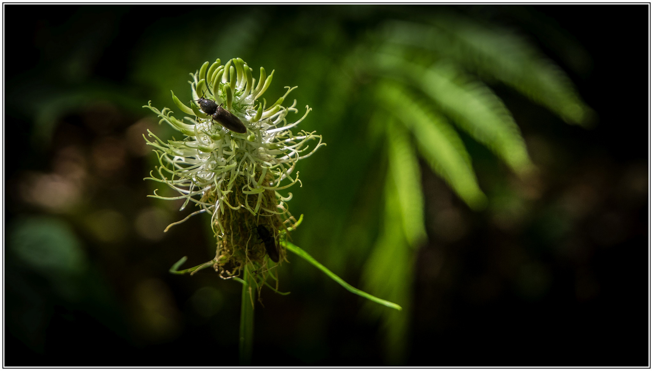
**Question:** Depth of the blurred green fern frond from the viewer?
**Answer:** 15.7 cm

